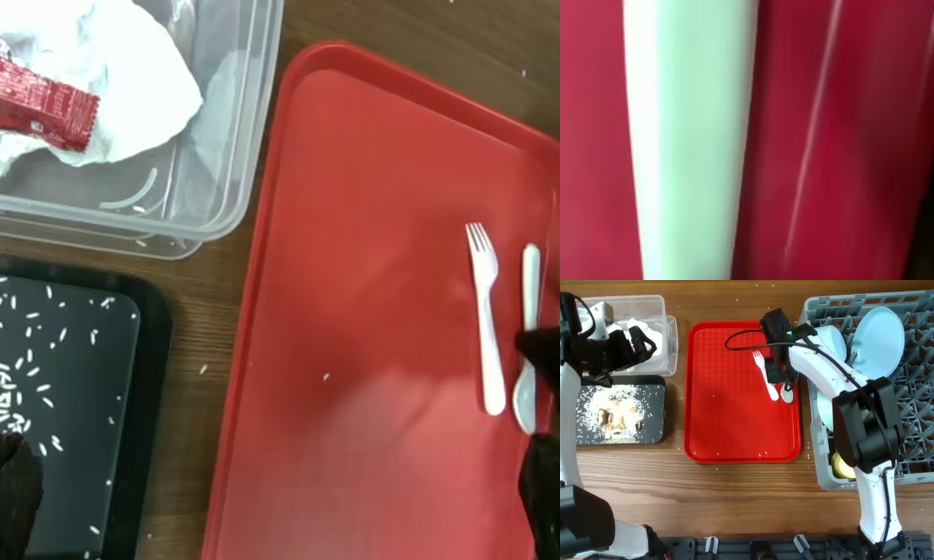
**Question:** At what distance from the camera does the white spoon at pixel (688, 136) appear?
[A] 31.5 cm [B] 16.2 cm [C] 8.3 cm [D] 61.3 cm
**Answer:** C

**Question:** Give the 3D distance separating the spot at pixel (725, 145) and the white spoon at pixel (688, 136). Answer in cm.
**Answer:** 0.7 cm

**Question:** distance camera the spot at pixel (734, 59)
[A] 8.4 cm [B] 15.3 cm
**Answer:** A

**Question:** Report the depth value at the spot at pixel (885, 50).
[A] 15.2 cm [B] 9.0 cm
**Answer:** B

